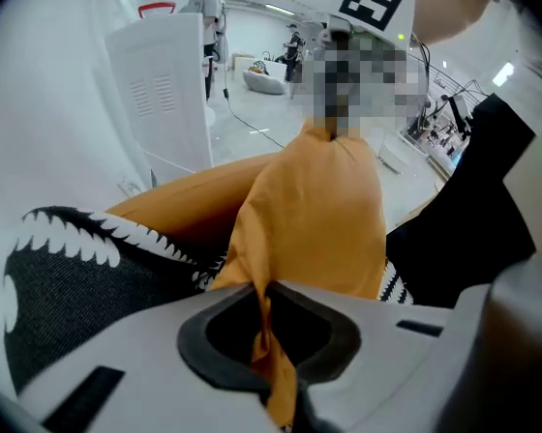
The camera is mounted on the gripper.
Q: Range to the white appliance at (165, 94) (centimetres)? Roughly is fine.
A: 31
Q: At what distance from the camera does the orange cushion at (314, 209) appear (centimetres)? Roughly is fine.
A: 13
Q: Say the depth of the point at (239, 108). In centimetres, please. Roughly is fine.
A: 177
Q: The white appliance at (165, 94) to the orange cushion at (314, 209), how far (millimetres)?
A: 579
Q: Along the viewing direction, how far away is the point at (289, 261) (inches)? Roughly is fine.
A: 5
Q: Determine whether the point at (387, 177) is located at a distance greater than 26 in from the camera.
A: Yes
